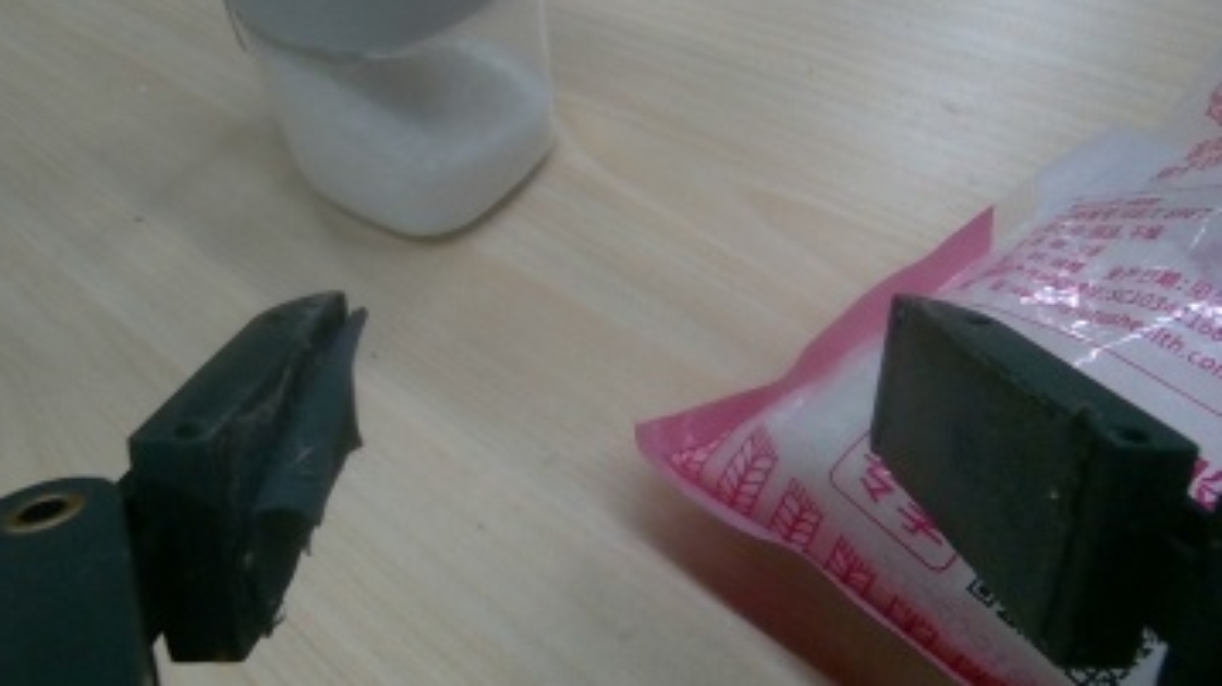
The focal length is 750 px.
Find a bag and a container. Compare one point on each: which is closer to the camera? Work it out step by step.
Bag: pixel (1121, 302), depth: about 12.9 cm
Container: pixel (394, 63), depth: about 18.1 cm
Compare the depths: 12.9 < 18.1
Closer to the camera: bag
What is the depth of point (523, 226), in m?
0.228
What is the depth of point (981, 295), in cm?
14.9
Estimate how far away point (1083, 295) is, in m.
0.134
